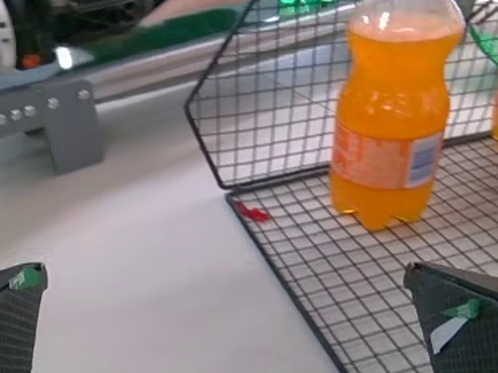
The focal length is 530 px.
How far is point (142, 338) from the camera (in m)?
0.271
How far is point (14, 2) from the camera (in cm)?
33.5
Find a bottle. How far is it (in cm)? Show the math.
Pixel: (406, 27)
Edges: (353, 70), (446, 87)
Size in the image = √((446 − 353)² + (87 − 70)²) = 95 px
Real size ≈ 5.1 cm
Distance from the camera = focal length × real size / size in the image = 530 × 5.1 / 95 = 28.5 cm
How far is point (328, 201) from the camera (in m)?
0.353
